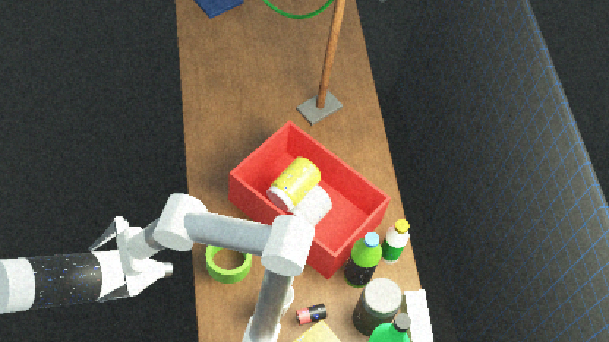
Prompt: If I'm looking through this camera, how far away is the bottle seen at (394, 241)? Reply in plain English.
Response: Roughly 1.55 meters from the viewpoint.

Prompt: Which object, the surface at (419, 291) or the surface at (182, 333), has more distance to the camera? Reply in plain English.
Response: It's the surface at (182, 333).

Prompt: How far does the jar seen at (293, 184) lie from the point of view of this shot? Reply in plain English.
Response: I'd estimate 1.55 meters.

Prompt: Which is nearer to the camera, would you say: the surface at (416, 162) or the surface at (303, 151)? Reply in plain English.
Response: The surface at (303, 151) is closer.

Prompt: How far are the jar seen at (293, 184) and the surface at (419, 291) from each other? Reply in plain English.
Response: Roughly 0.36 meters in a straight line.

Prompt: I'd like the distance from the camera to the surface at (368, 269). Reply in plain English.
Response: Roughly 1.51 meters.

